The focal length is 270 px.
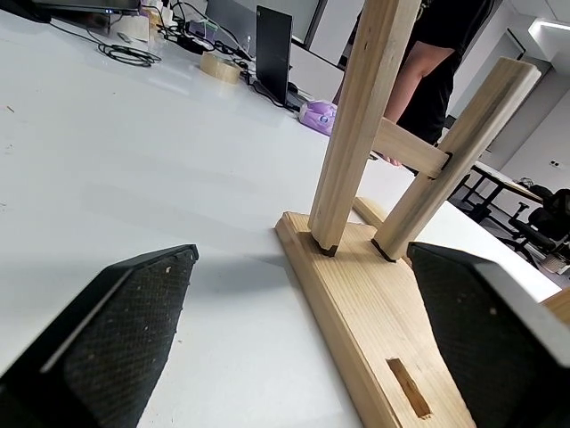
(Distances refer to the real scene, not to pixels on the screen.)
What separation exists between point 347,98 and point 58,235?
0.214m

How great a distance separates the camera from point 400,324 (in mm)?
212

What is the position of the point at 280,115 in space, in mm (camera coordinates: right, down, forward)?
(-41, -333, 770)

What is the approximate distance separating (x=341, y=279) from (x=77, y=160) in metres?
0.256

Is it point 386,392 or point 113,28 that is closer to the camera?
point 386,392

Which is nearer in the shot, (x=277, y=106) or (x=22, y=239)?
(x=22, y=239)

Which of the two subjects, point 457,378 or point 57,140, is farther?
point 57,140

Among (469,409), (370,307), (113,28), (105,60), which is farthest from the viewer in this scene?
(113,28)

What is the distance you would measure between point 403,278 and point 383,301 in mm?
58

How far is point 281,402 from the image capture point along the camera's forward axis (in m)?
0.154

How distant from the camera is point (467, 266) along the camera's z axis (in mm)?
67

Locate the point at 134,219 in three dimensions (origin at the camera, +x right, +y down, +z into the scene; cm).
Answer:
(-12.8, -1.0, 21.6)

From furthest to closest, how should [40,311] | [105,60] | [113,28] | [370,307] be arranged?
1. [113,28]
2. [105,60]
3. [370,307]
4. [40,311]

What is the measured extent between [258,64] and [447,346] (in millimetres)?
1220

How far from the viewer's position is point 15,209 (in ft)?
0.582

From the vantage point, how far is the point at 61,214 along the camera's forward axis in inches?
7.50

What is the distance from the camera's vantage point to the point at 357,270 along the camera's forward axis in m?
0.246

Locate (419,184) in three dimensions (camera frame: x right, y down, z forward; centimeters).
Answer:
(11.8, -4.5, 25.5)

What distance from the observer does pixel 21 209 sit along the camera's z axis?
179 mm

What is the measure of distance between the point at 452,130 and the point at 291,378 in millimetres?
239

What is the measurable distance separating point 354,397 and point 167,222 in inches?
7.58

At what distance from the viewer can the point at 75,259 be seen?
0.554 ft

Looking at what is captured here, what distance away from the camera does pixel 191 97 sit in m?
0.531
